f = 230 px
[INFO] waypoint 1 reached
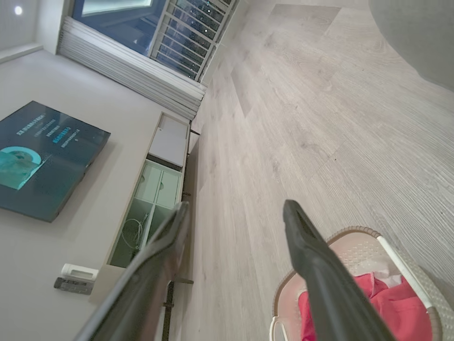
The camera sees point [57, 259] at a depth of 5 ft.
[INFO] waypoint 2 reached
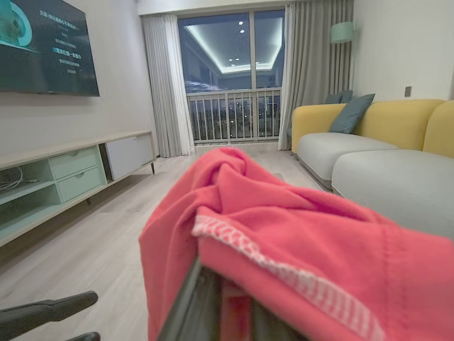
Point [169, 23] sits 12 ft from the camera.
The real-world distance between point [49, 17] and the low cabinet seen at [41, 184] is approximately 4 ft.
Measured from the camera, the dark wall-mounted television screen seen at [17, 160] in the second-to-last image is 6 ft away.
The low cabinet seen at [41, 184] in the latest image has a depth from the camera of 5 ft.
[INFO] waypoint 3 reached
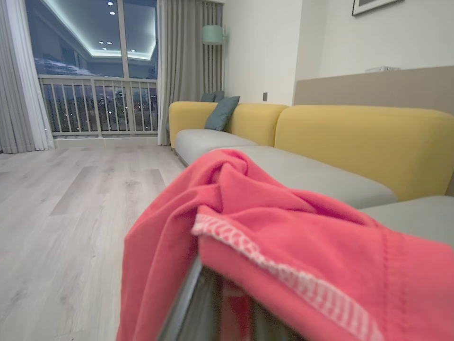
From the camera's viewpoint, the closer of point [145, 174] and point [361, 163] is point [361, 163].
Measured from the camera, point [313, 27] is 7 ft away.
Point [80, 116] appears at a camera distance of 12 ft.
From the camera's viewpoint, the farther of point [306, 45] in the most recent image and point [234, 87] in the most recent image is point [234, 87] in the most recent image.
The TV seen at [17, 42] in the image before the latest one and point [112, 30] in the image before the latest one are 5 ft apart.
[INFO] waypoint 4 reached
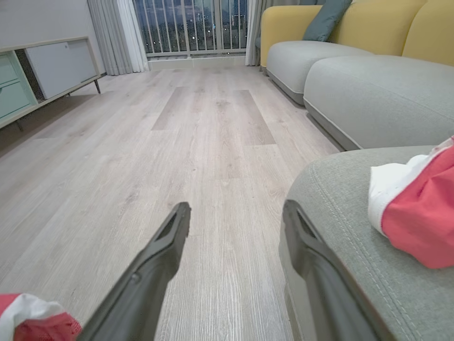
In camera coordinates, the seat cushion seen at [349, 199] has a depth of 1 ft.
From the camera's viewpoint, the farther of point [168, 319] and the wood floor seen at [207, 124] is the wood floor seen at [207, 124].
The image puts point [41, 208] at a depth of 3 ft.
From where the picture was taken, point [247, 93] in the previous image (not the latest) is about 11 ft away.
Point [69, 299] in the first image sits 5 ft from the camera.
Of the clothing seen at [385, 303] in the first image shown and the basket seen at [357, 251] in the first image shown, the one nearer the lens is the clothing.
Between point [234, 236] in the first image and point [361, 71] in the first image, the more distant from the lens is point [234, 236] in the first image.
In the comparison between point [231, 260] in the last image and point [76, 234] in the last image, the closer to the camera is point [231, 260] in the last image.
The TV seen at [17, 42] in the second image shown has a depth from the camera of 5 ft.
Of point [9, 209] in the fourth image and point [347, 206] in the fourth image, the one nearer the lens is point [347, 206] in the fourth image.
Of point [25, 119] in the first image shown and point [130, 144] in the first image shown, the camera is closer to point [25, 119] in the first image shown.
